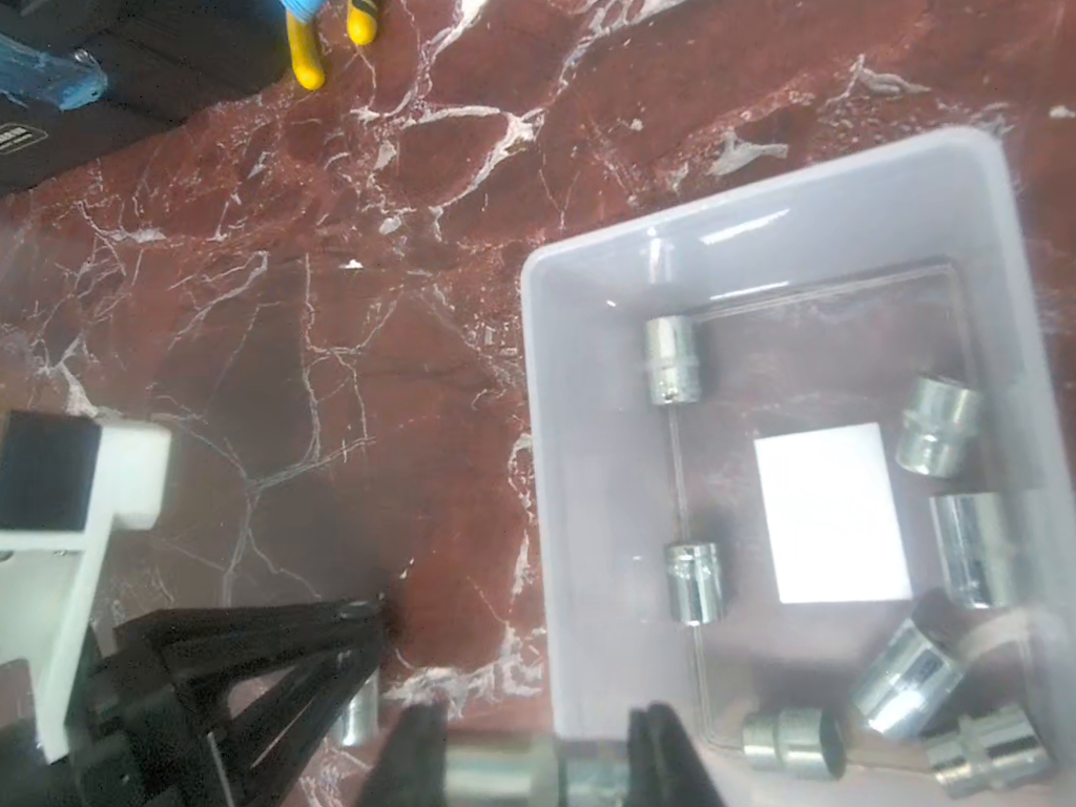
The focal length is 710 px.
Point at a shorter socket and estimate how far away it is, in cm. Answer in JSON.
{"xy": [790, 737], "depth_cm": 19.5}
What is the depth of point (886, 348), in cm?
20.5
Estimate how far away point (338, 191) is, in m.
0.341
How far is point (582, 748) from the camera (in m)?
0.085
